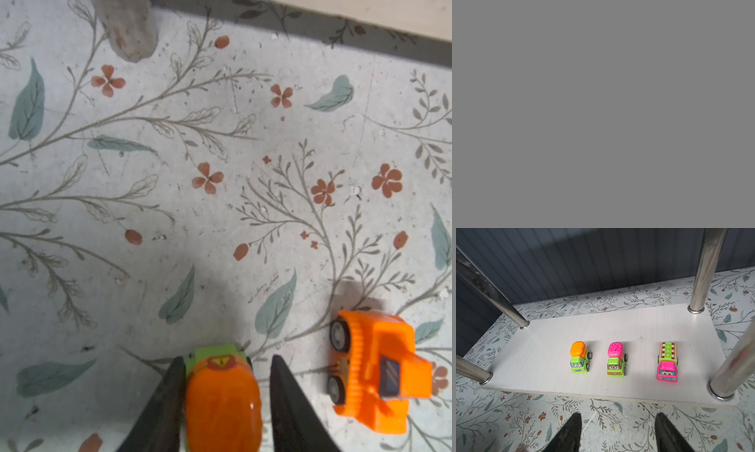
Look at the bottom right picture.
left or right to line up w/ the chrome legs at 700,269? Right.
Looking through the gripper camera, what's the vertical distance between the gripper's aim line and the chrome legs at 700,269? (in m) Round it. Up: 0.09 meters.
